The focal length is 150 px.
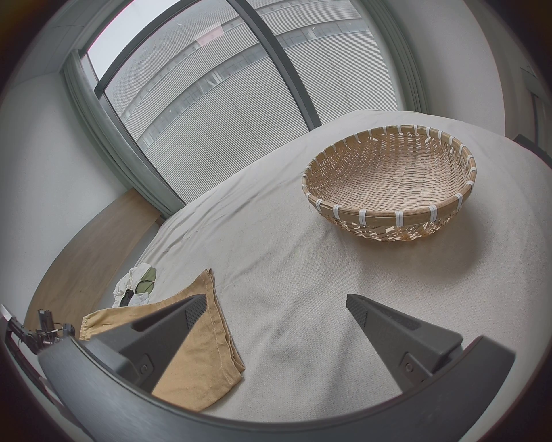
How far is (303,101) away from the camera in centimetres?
88.9

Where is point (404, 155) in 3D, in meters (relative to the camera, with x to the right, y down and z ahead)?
(0.275, -0.140, 0.237)

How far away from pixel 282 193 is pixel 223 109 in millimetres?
1034

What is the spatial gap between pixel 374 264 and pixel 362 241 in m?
0.040

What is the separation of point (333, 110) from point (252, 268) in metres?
1.244

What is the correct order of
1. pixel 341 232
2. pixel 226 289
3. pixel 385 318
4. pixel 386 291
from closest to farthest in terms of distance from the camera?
pixel 385 318, pixel 386 291, pixel 341 232, pixel 226 289

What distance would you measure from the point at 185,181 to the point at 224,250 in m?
1.210

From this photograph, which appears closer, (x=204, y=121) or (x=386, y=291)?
(x=386, y=291)

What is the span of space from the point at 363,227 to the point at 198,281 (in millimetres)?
353

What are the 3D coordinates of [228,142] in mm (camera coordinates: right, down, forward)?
(-381, -647, 1098)

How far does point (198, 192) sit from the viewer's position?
129.9 cm

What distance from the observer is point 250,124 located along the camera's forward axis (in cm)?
104.3

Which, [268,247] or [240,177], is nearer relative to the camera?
[268,247]

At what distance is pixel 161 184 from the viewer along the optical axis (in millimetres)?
1125

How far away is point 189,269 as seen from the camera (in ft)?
1.286

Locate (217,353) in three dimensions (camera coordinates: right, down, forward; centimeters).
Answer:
(-8.8, 19.9, 17.1)

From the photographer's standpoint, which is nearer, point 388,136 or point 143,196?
point 388,136

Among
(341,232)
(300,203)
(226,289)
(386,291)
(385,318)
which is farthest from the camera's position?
(300,203)

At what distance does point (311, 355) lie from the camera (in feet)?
0.406

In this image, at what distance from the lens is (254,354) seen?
153 mm

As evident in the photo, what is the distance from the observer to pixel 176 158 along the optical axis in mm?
1114

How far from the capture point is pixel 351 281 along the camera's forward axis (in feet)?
0.537

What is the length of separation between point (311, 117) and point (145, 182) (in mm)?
1488
